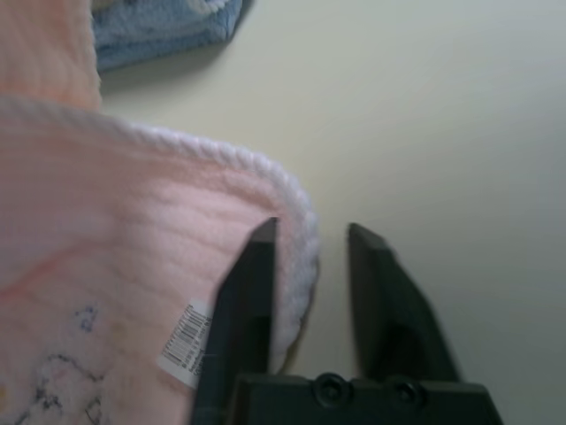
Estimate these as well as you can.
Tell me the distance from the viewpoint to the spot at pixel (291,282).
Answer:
132 millimeters
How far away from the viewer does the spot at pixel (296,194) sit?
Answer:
142 millimeters
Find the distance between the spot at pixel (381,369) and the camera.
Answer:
91 millimeters
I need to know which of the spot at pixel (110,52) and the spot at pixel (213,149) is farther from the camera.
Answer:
the spot at pixel (110,52)
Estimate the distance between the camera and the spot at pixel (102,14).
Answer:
252 millimeters
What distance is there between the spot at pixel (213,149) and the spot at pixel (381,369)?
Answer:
111 millimeters
